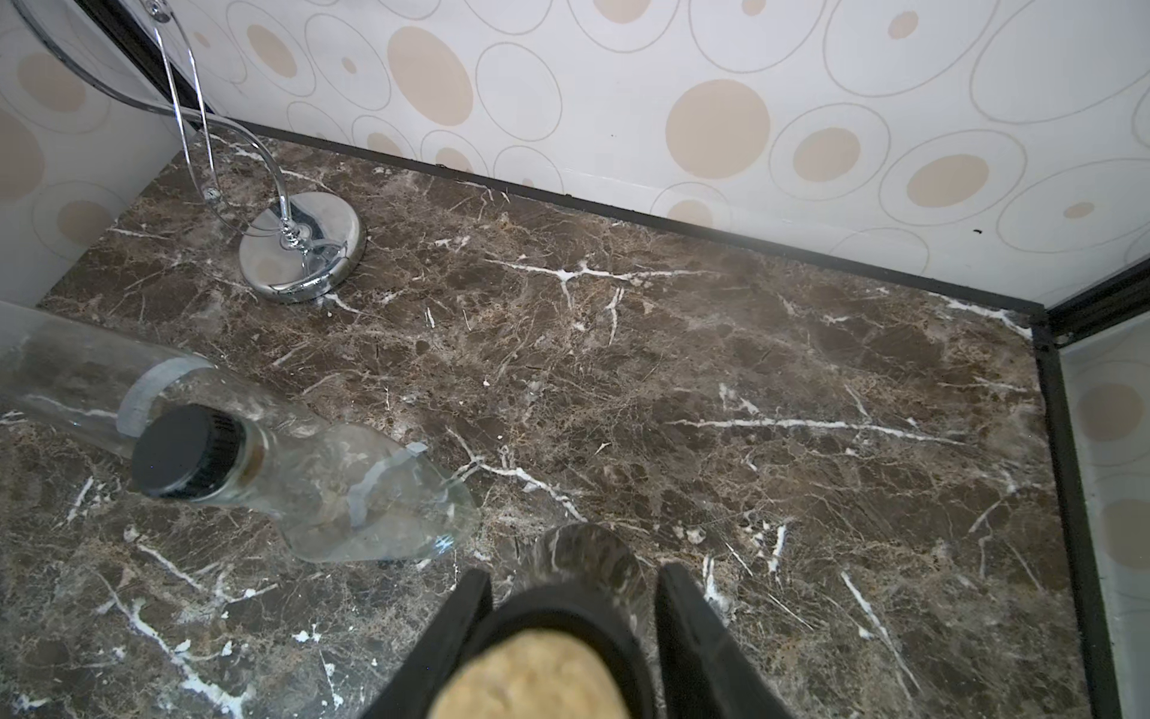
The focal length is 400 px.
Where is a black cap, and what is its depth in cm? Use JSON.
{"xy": [185, 453], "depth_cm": 12.6}
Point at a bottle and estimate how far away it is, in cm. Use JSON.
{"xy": [357, 500], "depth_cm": 19.0}
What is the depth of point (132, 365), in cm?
25.0
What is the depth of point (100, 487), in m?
0.395
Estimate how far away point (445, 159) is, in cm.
57.1
